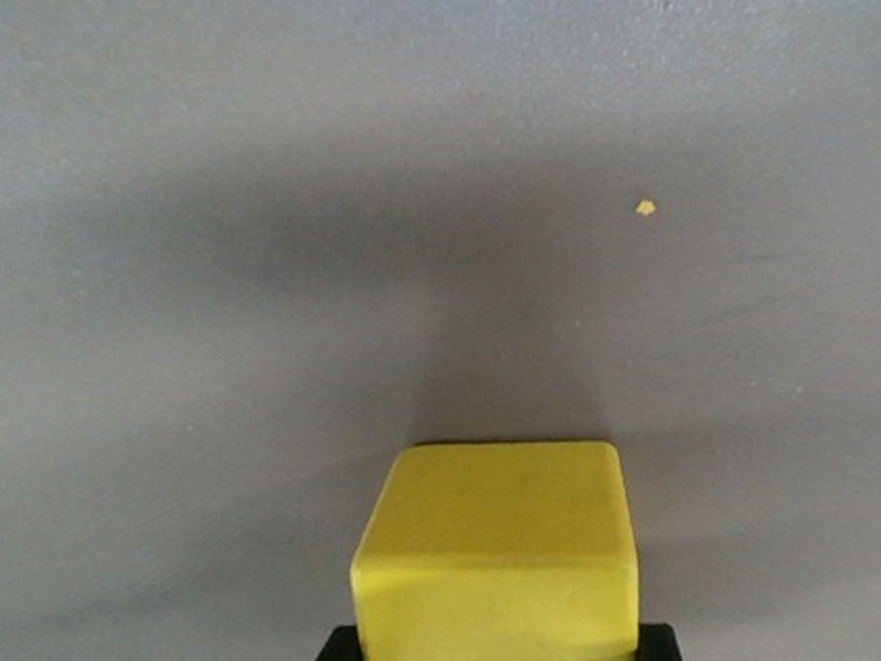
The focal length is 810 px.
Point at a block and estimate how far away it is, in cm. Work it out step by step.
Pixel: (497, 612)
Endpoints: (356, 615), (639, 609)
Size in the image = sqrt((639 - 356)^2 + (615 - 609)^2) = 283 px
True size ≈ 4.9 cm
Distance from the camera = focal length * true size / size in the image = 810 * 4.9 / 283 = 14.0 cm
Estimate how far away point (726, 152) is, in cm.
16.1
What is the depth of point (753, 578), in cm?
19.2
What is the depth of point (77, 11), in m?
0.152
